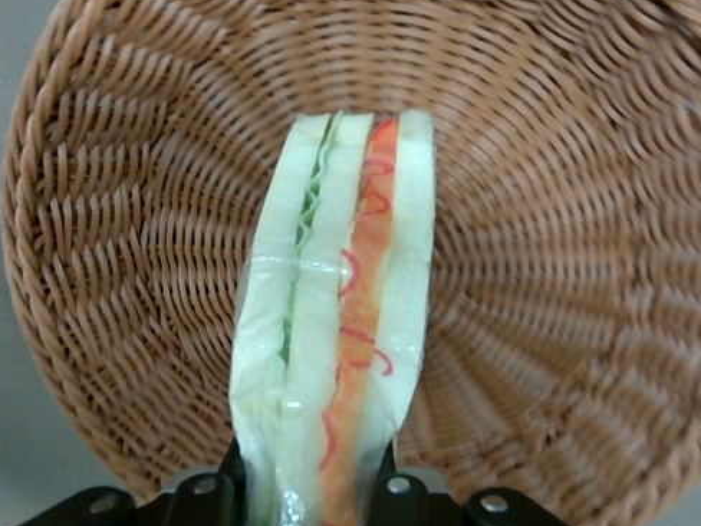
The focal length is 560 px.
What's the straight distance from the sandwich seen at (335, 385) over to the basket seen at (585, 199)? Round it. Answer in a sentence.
Taking depth into account, the sandwich seen at (335, 385) and the basket seen at (585, 199) are 6 inches apart.
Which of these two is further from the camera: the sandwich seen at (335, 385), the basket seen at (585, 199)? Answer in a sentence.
Comparing the basket seen at (585, 199) and the sandwich seen at (335, 385), the more distant object is the basket.
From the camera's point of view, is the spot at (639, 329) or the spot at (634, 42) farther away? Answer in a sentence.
Between the spot at (639, 329) and the spot at (634, 42), the one that lies farther from the camera is the spot at (639, 329).
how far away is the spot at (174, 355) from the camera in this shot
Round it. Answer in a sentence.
The spot at (174, 355) is at a depth of 11 inches.
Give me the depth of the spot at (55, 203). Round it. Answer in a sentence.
From where the picture was taken, the spot at (55, 203) is about 9 inches away.
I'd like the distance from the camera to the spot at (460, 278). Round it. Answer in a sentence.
The depth of the spot at (460, 278) is 10 inches.
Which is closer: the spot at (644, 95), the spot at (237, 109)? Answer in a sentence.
Of the spot at (644, 95) and the spot at (237, 109), the one in front from the camera's view is the spot at (644, 95).
